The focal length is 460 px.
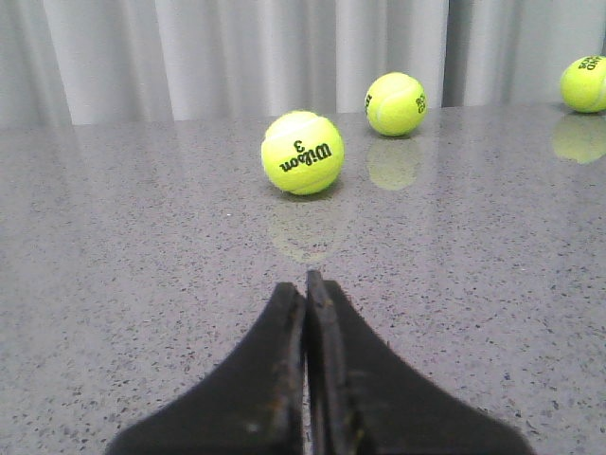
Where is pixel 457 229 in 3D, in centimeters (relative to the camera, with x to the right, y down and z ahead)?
(10.6, 1.6, 32.0)

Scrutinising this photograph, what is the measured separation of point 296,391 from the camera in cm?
7.8

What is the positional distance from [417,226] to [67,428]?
23.7cm

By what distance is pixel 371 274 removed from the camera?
0.904 ft

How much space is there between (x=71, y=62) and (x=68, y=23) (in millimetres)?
49

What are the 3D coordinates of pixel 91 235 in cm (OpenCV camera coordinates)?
(-15.8, 2.2, 34.8)

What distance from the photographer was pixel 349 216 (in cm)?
34.9

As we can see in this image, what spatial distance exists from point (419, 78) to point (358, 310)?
1.563ft

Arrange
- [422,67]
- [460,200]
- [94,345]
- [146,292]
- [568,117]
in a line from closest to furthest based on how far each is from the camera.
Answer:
[94,345], [146,292], [460,200], [568,117], [422,67]

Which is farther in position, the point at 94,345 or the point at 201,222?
the point at 201,222

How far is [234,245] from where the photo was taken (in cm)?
31.9

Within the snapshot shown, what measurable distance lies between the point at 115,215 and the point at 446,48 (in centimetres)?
48.5

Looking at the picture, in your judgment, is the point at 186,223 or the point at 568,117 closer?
the point at 186,223

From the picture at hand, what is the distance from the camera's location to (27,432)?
0.616 feet

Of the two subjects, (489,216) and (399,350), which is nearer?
(399,350)

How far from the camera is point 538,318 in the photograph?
232 mm

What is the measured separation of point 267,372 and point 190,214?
1.007ft

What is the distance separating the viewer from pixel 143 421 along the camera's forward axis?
0.199 feet

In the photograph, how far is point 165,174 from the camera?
46.1 cm

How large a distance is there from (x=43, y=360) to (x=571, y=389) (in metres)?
0.238

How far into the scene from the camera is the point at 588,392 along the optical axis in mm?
188

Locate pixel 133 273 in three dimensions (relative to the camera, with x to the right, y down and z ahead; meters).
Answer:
(-0.107, 0.042, 0.293)

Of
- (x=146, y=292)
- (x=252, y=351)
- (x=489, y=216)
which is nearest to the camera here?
(x=252, y=351)
